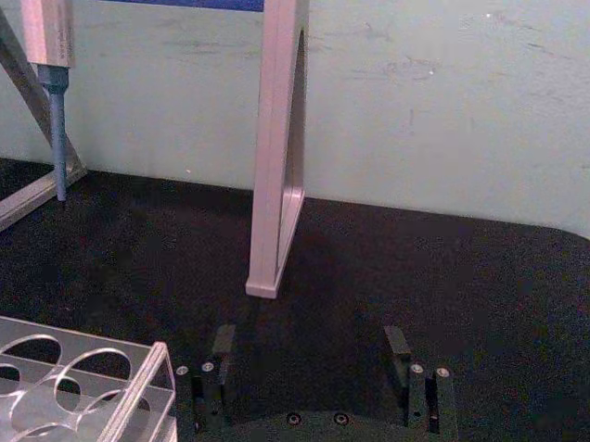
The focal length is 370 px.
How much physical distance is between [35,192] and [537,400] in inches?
19.59

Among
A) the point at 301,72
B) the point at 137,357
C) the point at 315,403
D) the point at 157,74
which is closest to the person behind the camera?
the point at 137,357

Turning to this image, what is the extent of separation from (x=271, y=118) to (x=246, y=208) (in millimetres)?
177

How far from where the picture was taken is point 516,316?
30.6 cm

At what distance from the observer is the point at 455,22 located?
0.33 m

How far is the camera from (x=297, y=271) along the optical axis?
1.103 ft

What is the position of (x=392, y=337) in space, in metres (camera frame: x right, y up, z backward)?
(0.041, -0.049, -0.153)

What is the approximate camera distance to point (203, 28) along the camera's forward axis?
369mm

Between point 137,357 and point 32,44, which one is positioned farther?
point 32,44

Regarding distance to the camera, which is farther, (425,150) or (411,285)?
(425,150)

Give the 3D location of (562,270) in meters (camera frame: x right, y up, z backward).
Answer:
(0.267, -0.049, -0.363)

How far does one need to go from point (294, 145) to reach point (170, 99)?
16.0 cm

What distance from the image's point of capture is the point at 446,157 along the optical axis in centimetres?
40.4

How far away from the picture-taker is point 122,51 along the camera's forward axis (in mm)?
393

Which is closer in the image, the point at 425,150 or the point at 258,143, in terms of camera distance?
the point at 258,143

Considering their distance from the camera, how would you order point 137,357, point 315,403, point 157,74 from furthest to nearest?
point 157,74 > point 315,403 > point 137,357

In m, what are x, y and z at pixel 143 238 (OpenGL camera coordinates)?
(-0.151, -0.018, -0.363)

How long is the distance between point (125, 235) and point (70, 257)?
5.2 centimetres

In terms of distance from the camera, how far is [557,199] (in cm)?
41.3

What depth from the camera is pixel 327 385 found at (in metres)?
0.24

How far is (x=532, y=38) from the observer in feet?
1.09

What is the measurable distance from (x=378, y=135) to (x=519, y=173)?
16.3 cm

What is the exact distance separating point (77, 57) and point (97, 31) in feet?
0.14
